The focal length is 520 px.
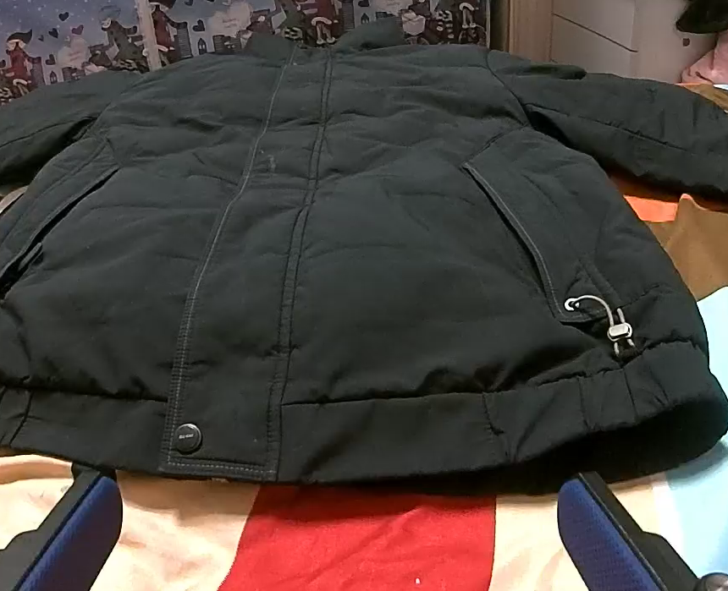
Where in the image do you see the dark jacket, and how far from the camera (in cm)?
(313, 281), 29.0 cm

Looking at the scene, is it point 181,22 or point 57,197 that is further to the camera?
point 181,22

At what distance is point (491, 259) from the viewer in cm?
30.6

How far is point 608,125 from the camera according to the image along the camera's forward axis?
1.527ft

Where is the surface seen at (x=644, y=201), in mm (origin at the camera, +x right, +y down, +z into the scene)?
(267, -92, 439)

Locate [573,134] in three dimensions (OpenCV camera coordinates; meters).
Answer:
(0.209, -0.162, 0.472)

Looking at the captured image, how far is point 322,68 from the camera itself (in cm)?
59.1

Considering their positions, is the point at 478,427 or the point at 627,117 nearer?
the point at 478,427

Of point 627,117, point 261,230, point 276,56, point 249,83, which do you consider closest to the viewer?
point 261,230

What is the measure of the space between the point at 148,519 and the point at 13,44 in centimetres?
123.3

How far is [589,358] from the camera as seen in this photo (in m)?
0.252

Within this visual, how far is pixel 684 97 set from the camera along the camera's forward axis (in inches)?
19.04

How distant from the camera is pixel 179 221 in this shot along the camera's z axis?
13.35 inches

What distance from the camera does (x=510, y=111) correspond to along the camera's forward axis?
49.9 cm

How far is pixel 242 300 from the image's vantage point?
11.15 inches

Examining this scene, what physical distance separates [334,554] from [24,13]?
128.2 centimetres

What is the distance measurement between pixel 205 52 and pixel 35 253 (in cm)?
89.3

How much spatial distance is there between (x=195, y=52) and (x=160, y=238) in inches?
35.46
